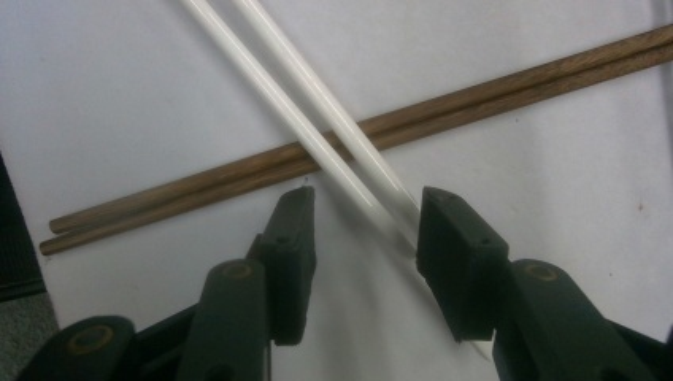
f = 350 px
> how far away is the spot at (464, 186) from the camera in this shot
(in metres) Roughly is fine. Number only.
0.13
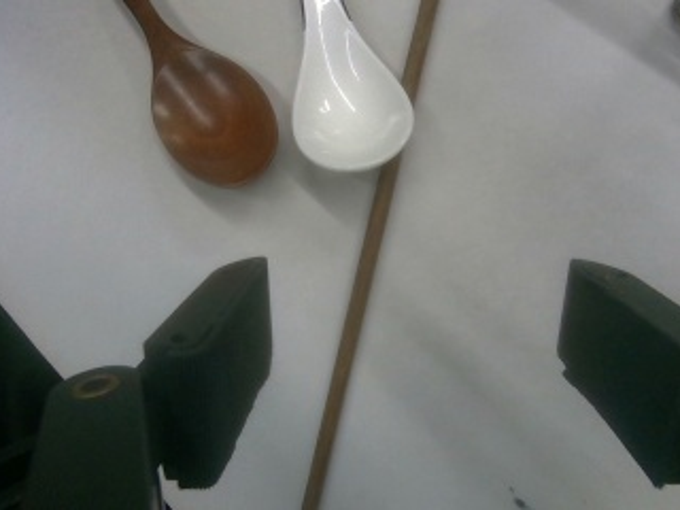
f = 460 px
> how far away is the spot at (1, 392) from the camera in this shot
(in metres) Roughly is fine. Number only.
0.22
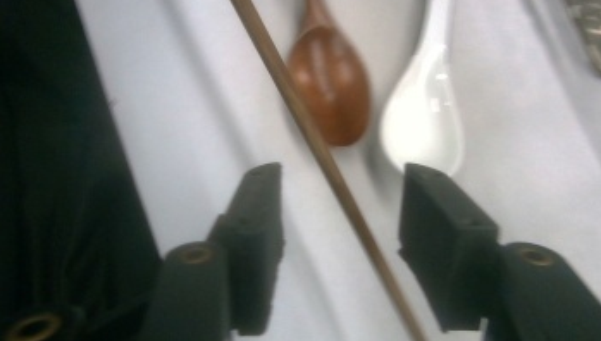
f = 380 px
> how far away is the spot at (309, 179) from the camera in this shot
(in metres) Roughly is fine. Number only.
0.19
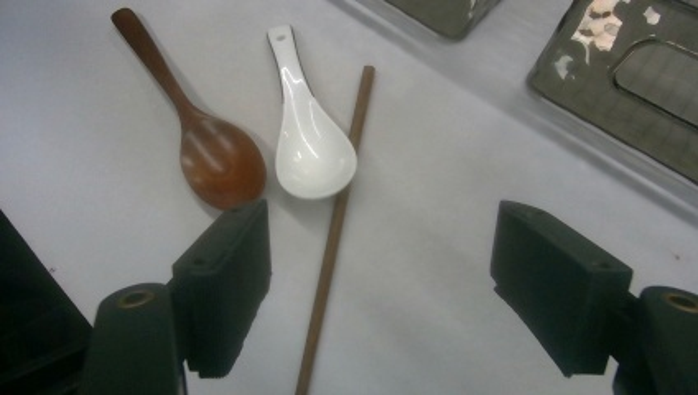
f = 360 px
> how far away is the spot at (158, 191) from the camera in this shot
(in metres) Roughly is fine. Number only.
0.20
